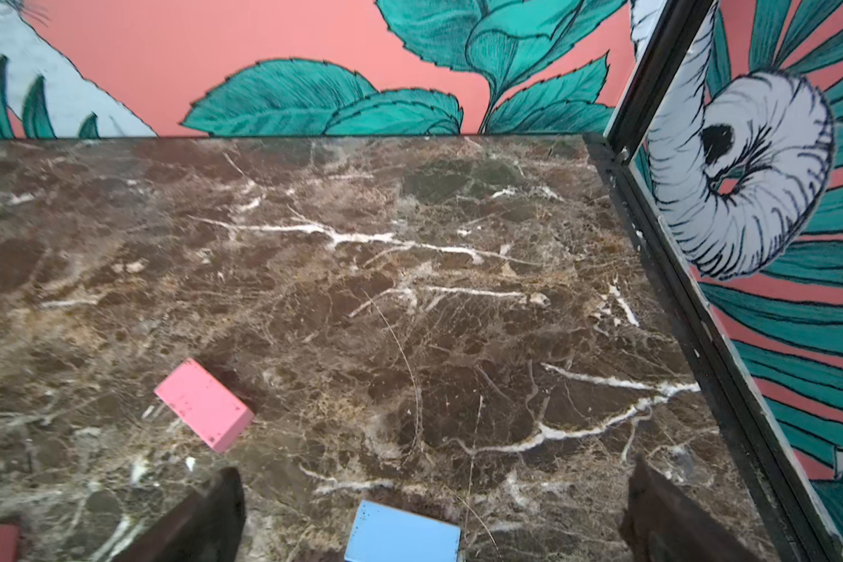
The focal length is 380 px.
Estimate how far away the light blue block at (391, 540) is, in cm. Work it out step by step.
Physical span ≈ 6.0 cm
Endpoints: (352, 529), (456, 560)
Span in pixels = √((456 - 352)² + (560 - 529)²) = 109 px
Distance = focal length · physical span / span in pixels = 380 · 6.0 / 109 = 20.9 cm
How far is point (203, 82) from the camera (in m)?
0.41
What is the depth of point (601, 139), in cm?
48.2
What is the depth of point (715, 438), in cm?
26.3
